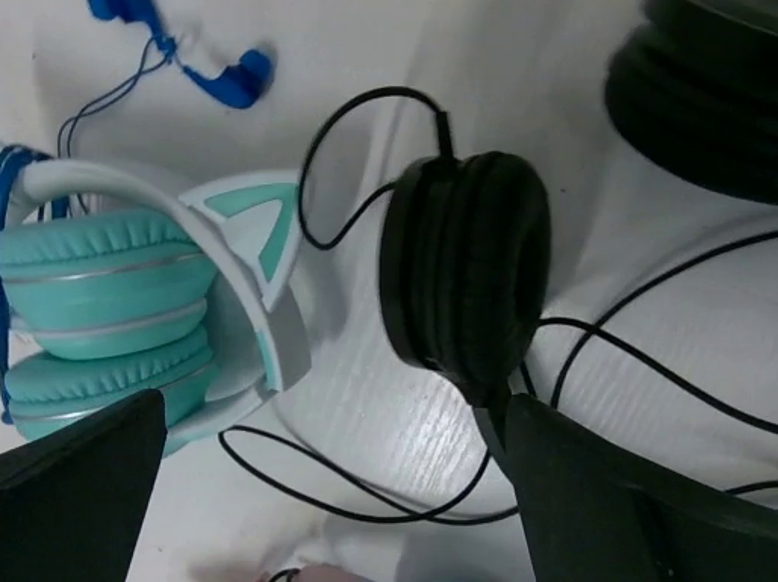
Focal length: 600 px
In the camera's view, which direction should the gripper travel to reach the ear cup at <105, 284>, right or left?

Left

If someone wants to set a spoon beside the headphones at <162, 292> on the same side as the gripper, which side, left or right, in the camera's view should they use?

Right

